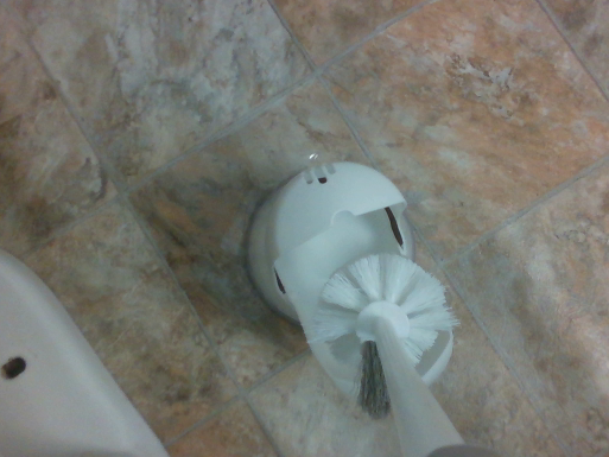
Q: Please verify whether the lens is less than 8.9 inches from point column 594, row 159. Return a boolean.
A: false
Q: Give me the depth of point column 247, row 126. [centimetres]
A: 50.0 centimetres
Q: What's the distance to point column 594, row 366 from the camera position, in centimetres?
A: 48.7 centimetres
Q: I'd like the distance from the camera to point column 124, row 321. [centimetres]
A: 48.4 centimetres
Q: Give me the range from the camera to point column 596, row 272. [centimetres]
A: 49.6 centimetres
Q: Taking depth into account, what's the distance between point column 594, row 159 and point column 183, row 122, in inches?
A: 11.2 inches
